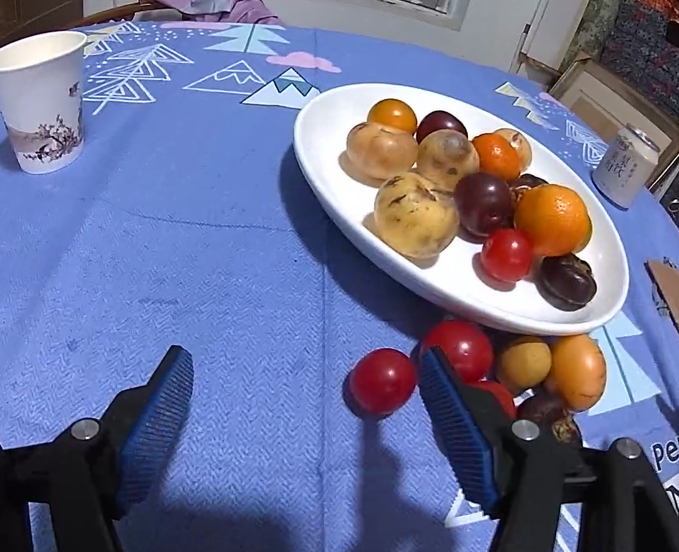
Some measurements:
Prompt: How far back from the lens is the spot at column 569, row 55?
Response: The spot at column 569, row 55 sits about 123.1 cm away.

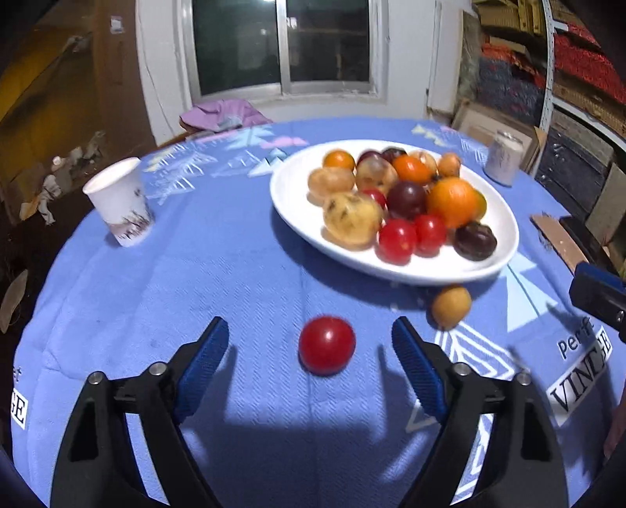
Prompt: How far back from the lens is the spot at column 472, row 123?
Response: The spot at column 472, row 123 sits about 103.2 cm away.

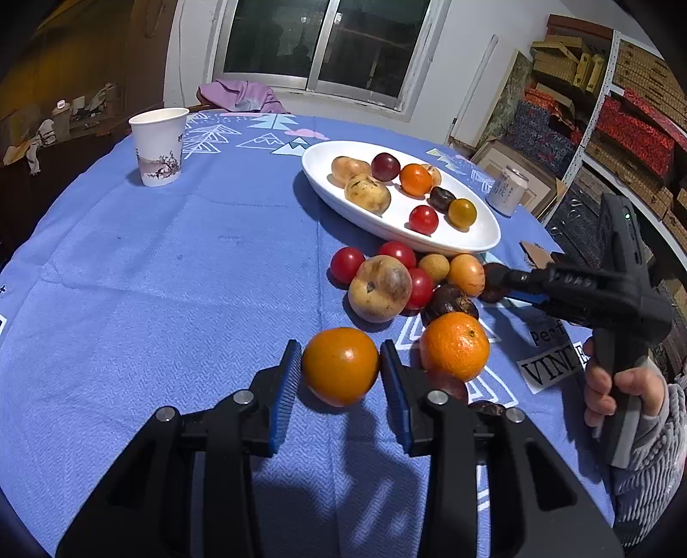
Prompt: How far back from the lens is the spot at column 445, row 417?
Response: The spot at column 445, row 417 sits about 6.6 cm away.

